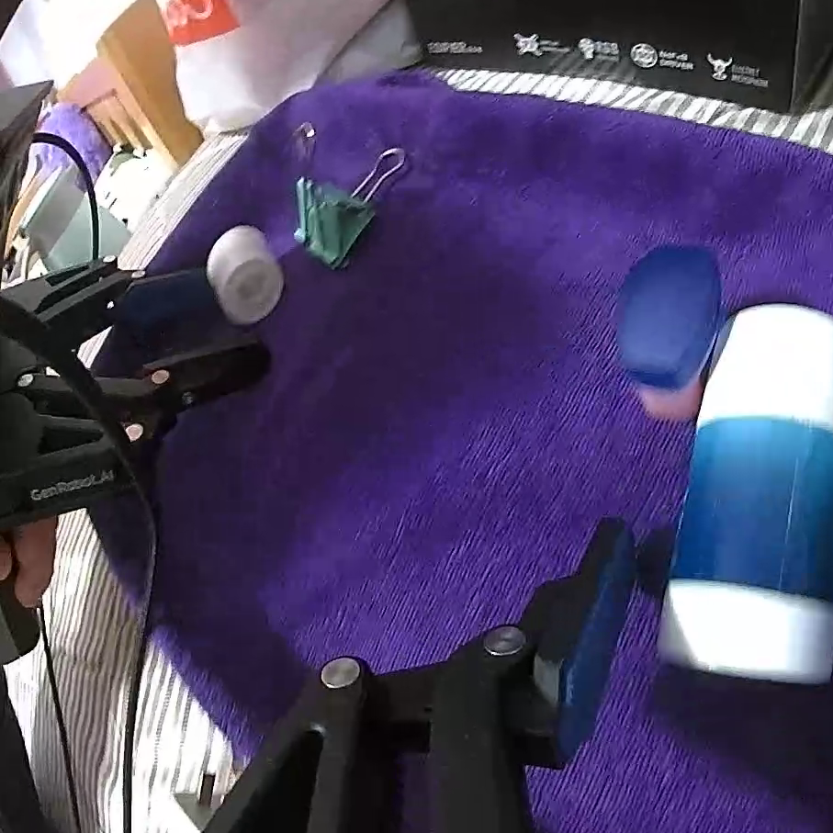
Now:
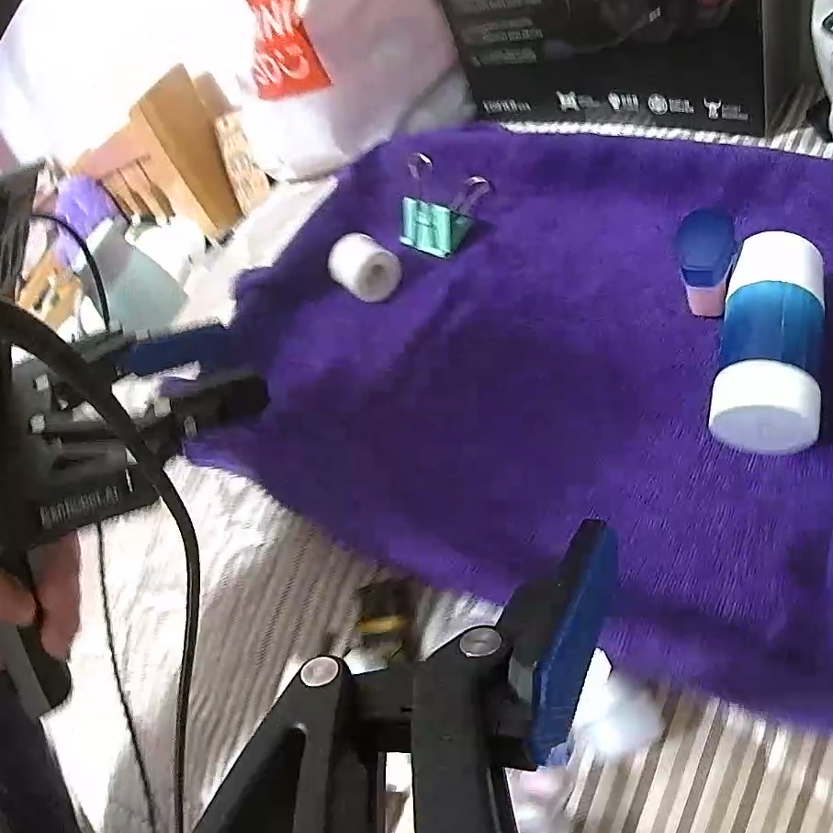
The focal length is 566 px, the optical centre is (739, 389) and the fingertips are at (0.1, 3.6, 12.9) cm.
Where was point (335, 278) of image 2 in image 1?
[211, 286]
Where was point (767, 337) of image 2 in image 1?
[758, 538]
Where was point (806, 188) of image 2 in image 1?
out of view
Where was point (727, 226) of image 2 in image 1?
[711, 284]
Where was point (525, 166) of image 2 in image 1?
[452, 139]
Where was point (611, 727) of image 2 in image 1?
out of view
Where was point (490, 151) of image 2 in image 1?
[409, 117]
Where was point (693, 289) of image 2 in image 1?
[647, 389]
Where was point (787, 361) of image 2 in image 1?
[788, 587]
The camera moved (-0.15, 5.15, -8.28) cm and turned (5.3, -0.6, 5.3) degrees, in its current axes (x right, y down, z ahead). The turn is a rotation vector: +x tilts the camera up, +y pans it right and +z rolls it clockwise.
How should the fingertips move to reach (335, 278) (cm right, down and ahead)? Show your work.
Match in image 1: (211, 286)
Lens distortion: too large to triangulate
Estimated depth ≈ 24.0 cm
Right of the camera ≈ -21.4 cm
Down from the camera ≈ -5.9 cm
Offset = (right, down, depth) − fingertips = (-21.4, -5.9, 24.0) − (0.1, 3.6, 12.9) = (-21.5, -9.5, 11.1) cm
Between the fingers? no
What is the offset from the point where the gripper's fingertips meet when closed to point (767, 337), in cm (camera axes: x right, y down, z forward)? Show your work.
Match in image 1: (758, 538)
Lens distortion: small
With the camera's turn undone = (758, 538) rotated by (-5.3, 0.6, -5.3) degrees = (781, 593)
Disparity in y = 593 − 337 = 256 px
Pixels from centre = 593 − 389 = 204 px
Depth = (focal length × move down − pixels from centre × move ahead) ÷ disparity = (566 × 5.15 − 204 × (-8.28)) ÷ 256 = (2914.9 − (-1689.12)) ÷ 256 = 4604.02 ÷ 256 = 18.0 cm
Right of the camera = (x − centre x) × depth ÷ focal length = (767 − 739) × 18.0 ÷ 566 = 0.9 cm
Down from the camera = (y − centre y) × depth ÷ focal length = (337 − 389) × 18.0 ÷ 566 = -1.7 cm
Offset = (right, down, depth) − fingertips = (0.9, -1.7, 18.0) − (0.1, 3.6, 12.9) = (0.8, -5.3, 5.1) cm
Between the fingers? no
